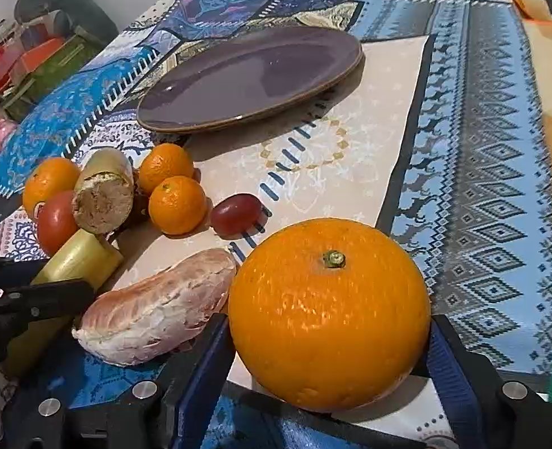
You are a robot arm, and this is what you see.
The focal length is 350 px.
The z-distance from the camera to the large orange at x=329, y=313 is 9.0 centimeters.
Point x=487, y=75 is at a depth of 19.7 centimeters.
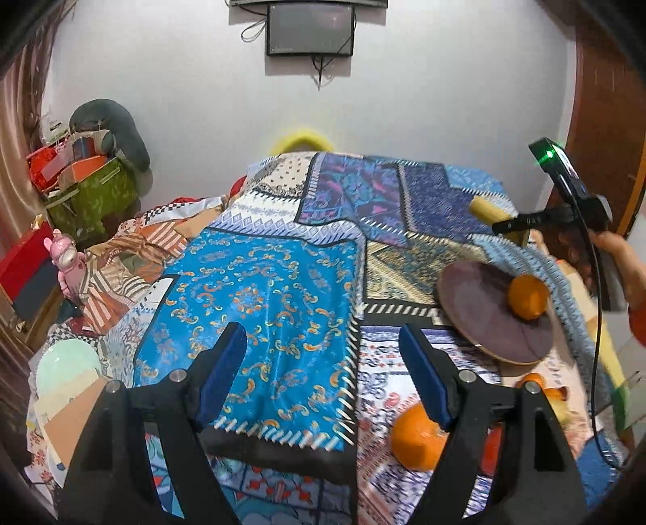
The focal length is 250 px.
The z-distance from the camera to the plate at x=477, y=307 is 27.6 centimeters.
Point x=425, y=320 is at a depth of 26.1 centimeters.
